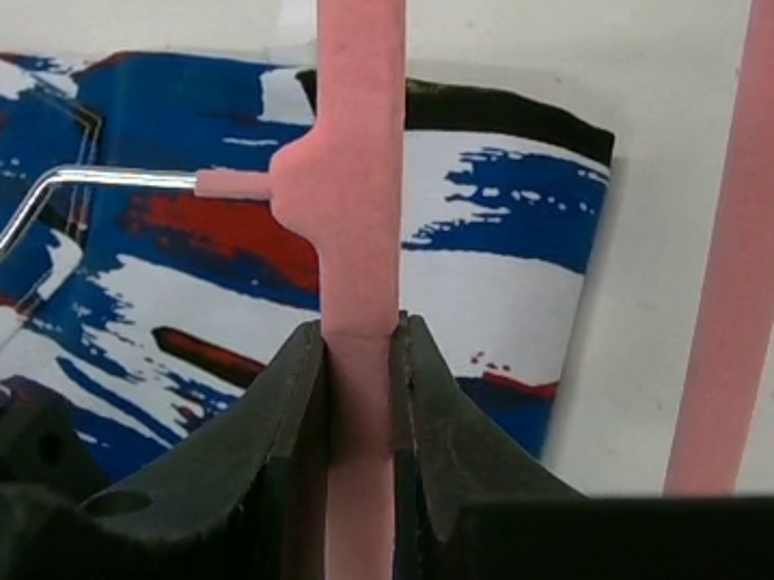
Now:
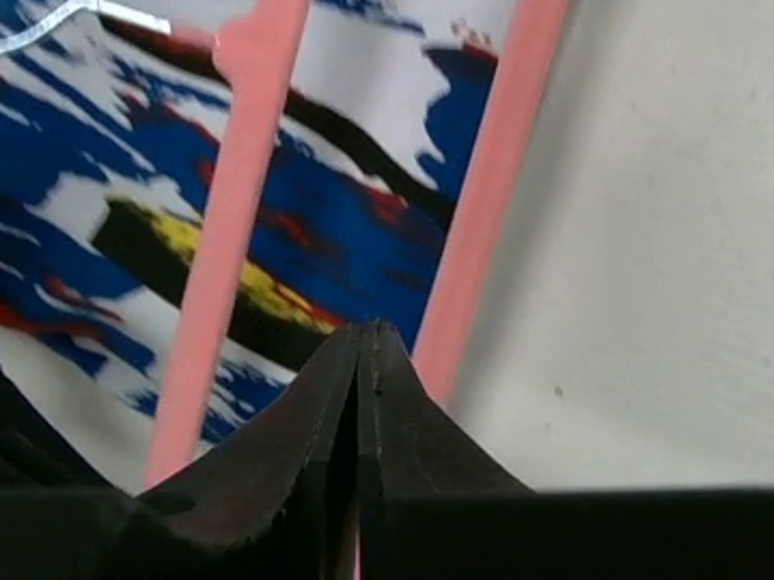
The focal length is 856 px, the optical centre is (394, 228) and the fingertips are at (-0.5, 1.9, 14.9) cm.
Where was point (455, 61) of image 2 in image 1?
[478, 391]
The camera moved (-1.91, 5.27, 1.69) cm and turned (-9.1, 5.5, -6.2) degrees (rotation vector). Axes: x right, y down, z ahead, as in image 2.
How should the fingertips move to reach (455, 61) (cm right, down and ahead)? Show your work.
Match in image 1: (478, 391)
Lens distortion: small
With the camera's turn undone = (478, 391) rotated by (9.1, -5.5, 6.2) degrees = (384, 256)
Disparity in y = 256 - 61 = 195 px
Pixels from centre = 256 - 228 = 28 px
Depth = (focal length * move down - pixels from centre * move ahead) / disparity = (856 * 5.27 - 28 * 1.69) / 195 = (4511.12 - 47.32) / 195 = 4463.8 / 195 = 22.9 cm
Right of the camera = (x - centre x) * depth / focal length = (455 - 394) * 22.9 / 856 = 1.6 cm
Down from the camera = (y - centre y) * depth / focal length = (61 - 228) * 22.9 / 856 = -4.5 cm
Offset = (right, down, depth) - fingertips = (1.6, -4.5, 22.9) - (-0.5, 1.9, 14.9) = (2.1, -6.4, 8.0) cm
Is that point where the fingertips would close? no
